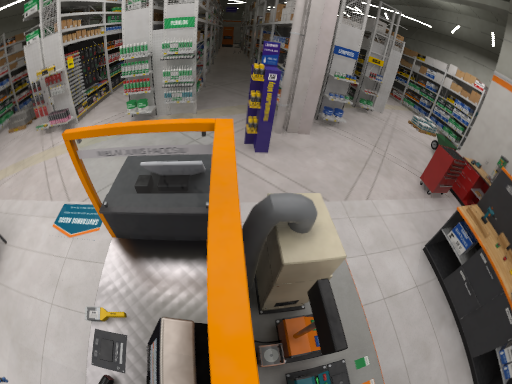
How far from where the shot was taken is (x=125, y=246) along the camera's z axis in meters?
1.09

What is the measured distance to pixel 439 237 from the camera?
87.29 inches

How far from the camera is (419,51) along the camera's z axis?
7667 millimetres

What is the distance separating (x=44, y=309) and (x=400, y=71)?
15.47m

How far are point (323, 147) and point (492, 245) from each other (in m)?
3.42

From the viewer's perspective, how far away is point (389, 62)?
546.4cm

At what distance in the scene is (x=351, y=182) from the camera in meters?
3.31

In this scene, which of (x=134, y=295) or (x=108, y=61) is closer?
(x=134, y=295)

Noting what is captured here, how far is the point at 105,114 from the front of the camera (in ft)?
14.64

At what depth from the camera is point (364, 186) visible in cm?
327.7

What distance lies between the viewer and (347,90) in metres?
4.54

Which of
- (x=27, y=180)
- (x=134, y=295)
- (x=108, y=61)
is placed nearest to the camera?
(x=134, y=295)

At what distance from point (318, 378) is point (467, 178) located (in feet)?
16.91

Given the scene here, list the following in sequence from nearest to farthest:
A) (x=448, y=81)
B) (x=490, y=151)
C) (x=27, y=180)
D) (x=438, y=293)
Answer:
(x=438, y=293) → (x=27, y=180) → (x=490, y=151) → (x=448, y=81)

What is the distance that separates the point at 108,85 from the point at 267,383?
835.6cm

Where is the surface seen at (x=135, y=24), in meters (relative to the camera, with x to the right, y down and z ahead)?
(-2.448, -3.403, 2.919)

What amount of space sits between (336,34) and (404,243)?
4.32 metres

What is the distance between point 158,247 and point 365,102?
7.36 m

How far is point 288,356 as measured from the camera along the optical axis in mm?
687

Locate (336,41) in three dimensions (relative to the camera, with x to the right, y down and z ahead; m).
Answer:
(1.773, -3.315, 3.679)

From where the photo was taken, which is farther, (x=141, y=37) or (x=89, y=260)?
(x=141, y=37)

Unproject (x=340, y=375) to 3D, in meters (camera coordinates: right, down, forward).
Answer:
(0.397, 0.862, 0.690)

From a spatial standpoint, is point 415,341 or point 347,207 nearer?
point 415,341
